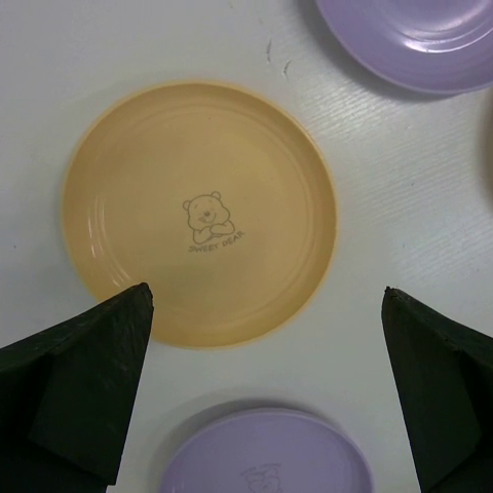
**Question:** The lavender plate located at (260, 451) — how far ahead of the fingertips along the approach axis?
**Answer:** I'd say 1.3 cm.

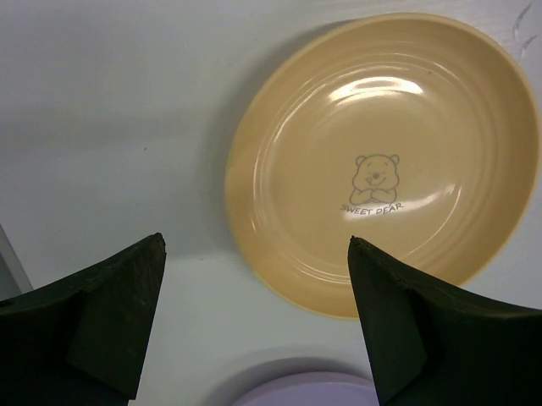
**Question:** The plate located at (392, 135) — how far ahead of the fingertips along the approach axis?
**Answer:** I'd say 9.0 cm.

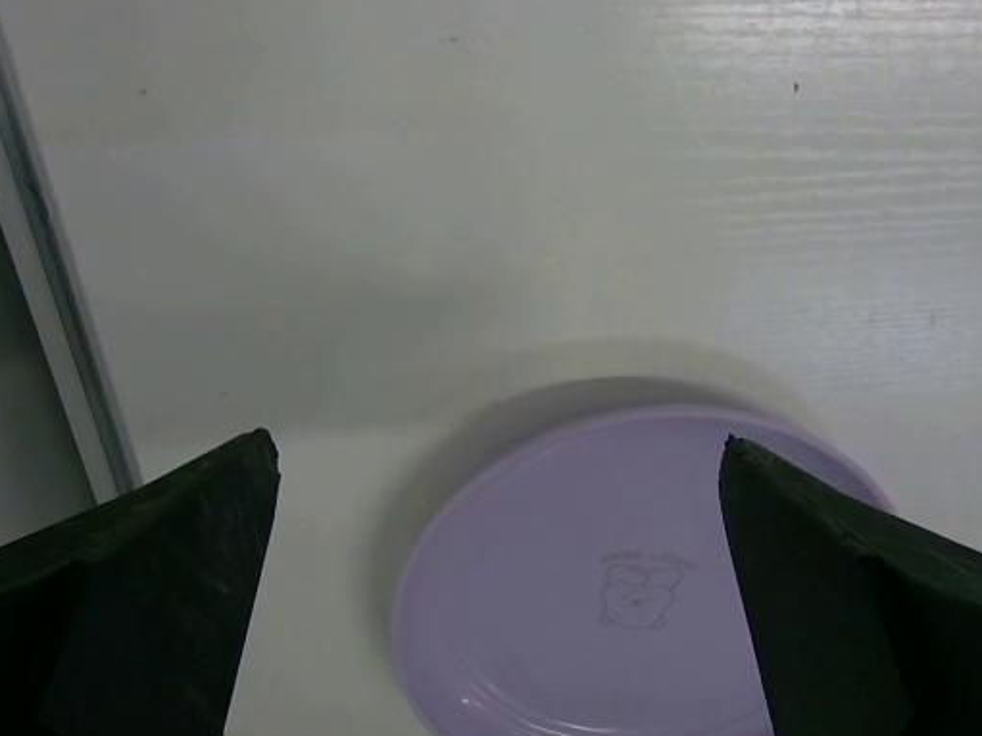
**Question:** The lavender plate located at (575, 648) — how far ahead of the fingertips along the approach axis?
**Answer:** I'd say 2.9 cm.

